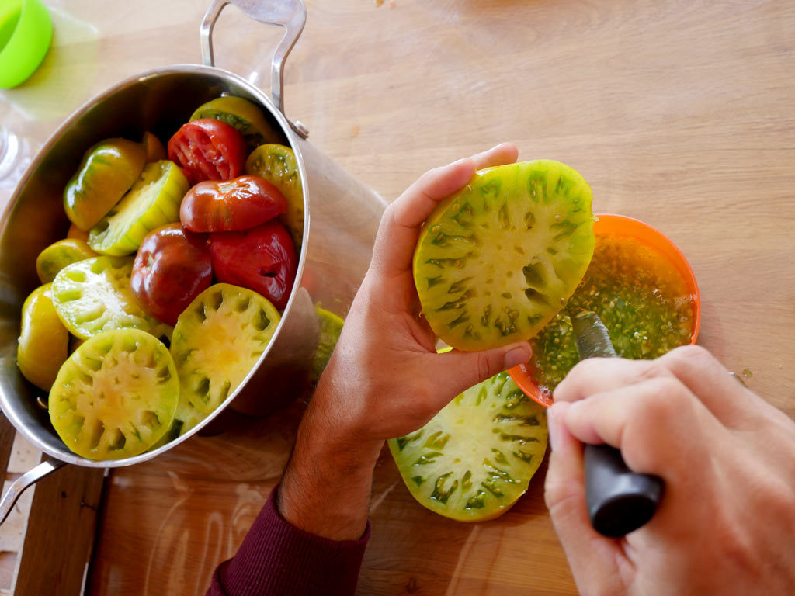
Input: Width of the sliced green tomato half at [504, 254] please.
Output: Just about 3.6 inches.
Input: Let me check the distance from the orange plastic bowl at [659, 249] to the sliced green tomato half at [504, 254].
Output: It comes to 5.2 inches.
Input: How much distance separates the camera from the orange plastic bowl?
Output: The orange plastic bowl sits about 22.7 inches away.
